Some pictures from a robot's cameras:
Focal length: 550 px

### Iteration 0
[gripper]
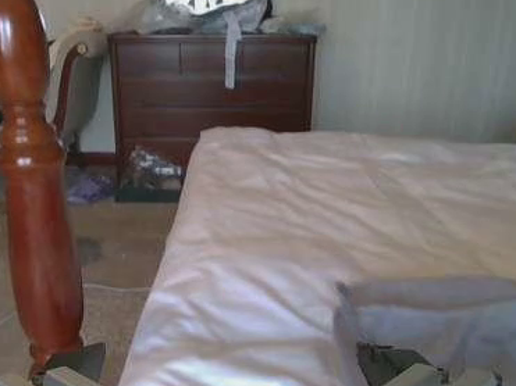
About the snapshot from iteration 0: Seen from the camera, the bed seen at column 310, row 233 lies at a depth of 3.3 ft.

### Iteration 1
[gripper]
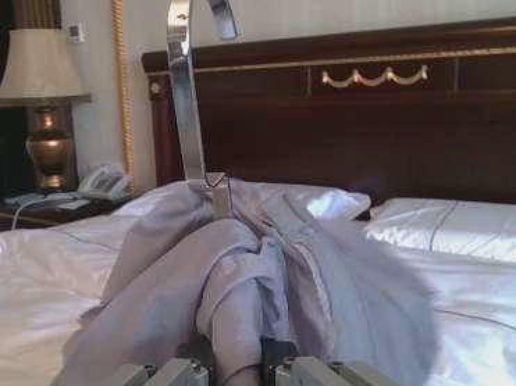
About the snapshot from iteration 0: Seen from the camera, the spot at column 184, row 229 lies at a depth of 3.3 ft.
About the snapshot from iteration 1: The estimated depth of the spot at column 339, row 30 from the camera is 6.4 ft.
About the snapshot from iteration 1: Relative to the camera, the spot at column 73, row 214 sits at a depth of 6.9 ft.
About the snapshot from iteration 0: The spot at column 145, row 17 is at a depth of 10.2 ft.
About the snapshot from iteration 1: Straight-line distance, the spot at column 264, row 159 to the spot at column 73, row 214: 2.6 ft.
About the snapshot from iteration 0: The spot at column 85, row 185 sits 9.9 ft from the camera.
